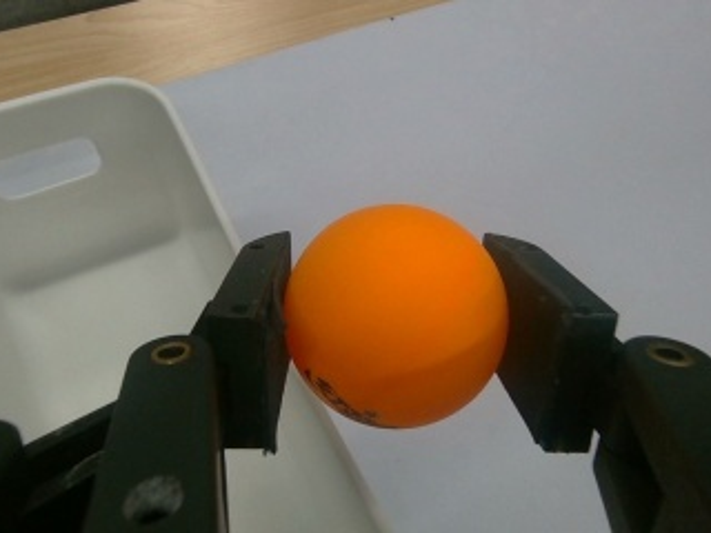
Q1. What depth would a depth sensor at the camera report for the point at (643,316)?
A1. 27.7 cm

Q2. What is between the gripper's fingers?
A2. An orange ball is between the gripper's fingers.

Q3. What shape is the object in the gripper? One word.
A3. Sphere

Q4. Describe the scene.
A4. A black two-fingered gripper holds an orange ball with dark printing on it. A white plastic container with a handle cutout is on the left, resting on a pale surface. A strip of light wood shows along the top left.

